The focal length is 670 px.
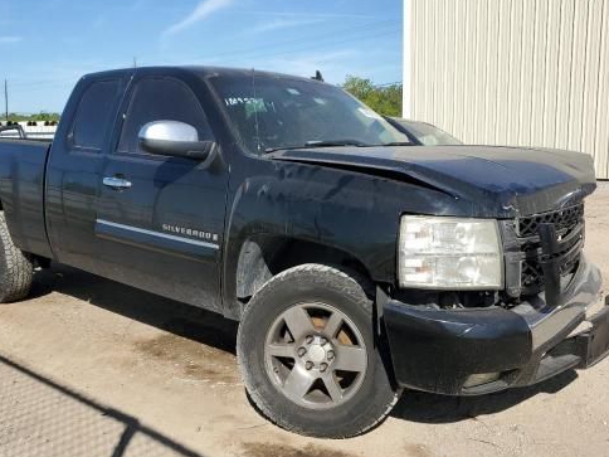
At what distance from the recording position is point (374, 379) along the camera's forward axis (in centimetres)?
309

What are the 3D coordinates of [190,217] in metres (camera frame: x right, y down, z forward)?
(-0.65, -0.06, 3.79)

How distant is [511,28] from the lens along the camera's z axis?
1397 centimetres

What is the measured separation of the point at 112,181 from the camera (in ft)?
14.1

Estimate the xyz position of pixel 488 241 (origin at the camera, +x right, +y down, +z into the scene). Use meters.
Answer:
(0.77, 0.05, 2.82)

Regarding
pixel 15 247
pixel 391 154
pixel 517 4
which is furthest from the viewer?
pixel 517 4

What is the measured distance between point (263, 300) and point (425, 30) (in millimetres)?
13186

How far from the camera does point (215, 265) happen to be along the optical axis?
12.2 ft

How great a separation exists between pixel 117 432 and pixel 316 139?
6.55ft

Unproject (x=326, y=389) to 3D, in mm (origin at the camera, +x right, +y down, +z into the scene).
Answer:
(108, 796, 3277)

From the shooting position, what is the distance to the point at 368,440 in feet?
11.0

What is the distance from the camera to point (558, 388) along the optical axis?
396cm

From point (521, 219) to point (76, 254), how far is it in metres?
3.21

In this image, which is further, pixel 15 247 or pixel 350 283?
pixel 15 247

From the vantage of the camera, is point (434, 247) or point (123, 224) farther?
point (123, 224)

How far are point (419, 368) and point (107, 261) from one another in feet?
8.17

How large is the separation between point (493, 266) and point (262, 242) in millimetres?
1228

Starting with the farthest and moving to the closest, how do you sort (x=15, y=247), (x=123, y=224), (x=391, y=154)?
(x=15, y=247)
(x=123, y=224)
(x=391, y=154)

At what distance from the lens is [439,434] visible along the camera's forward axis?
3.44 m

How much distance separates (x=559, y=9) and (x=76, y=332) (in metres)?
11.8

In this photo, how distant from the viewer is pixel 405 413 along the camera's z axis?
3.68 m

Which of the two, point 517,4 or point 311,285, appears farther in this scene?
point 517,4

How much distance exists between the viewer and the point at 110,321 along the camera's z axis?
211 inches
